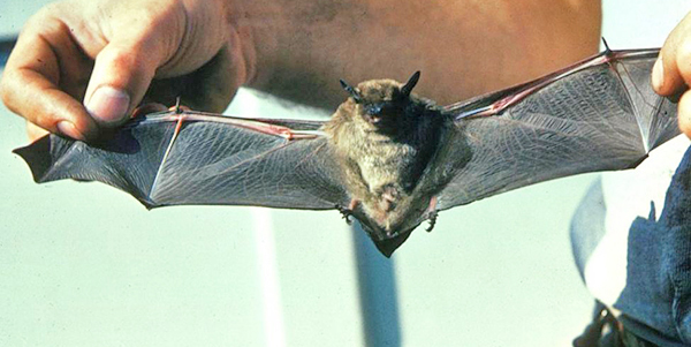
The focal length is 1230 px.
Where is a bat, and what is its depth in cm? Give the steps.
Location: (382, 145)
Edges: (37, 178), (673, 122)
Apparent size = sqrt((673 - 37)**2 + (178 - 122)**2) = 638 px
Actual size ~ 26.5 cm
Depth = focal length * actual size / apparent size = 1230 * 26.5 / 638 = 51.1 cm
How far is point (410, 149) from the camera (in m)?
0.487
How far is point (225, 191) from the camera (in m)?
0.517
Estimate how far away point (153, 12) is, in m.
0.508
